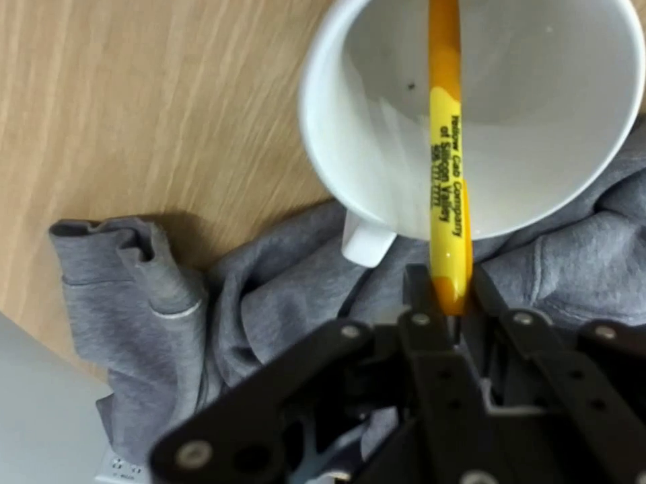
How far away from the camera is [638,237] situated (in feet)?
0.719

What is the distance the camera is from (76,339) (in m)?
0.324

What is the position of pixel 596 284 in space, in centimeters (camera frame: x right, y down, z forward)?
(12.4, 1.9, 21.7)

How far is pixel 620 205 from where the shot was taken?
20.9cm

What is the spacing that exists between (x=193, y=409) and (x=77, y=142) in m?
0.173

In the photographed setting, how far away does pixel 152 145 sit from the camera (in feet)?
0.827

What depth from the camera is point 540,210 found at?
0.518 ft

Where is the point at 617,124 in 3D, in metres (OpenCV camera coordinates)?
(0.086, -0.035, 0.140)

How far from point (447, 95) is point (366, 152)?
0.034 meters

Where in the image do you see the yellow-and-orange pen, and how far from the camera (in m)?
[445,169], 0.151 m

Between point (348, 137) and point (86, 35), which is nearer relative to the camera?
point (348, 137)

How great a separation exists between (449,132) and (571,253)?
0.100m

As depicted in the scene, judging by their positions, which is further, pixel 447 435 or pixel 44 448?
pixel 44 448

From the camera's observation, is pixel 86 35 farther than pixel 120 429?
No

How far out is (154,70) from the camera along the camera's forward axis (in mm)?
225

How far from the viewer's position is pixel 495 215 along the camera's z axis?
0.165m

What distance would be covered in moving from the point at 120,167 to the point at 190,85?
0.065 m

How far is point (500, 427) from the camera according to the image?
8.8 centimetres
